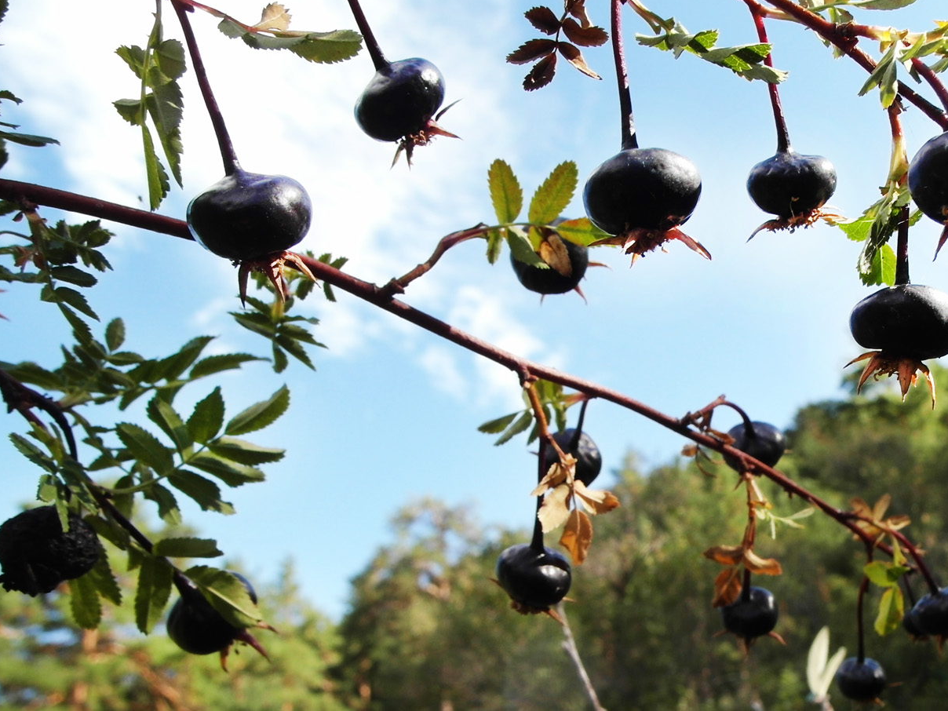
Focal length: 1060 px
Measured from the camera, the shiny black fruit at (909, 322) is 10.8cm away.
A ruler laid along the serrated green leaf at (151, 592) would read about 1.0cm.
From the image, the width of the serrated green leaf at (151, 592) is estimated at 0.4cm.
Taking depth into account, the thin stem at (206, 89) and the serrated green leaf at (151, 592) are 6.9cm apart.
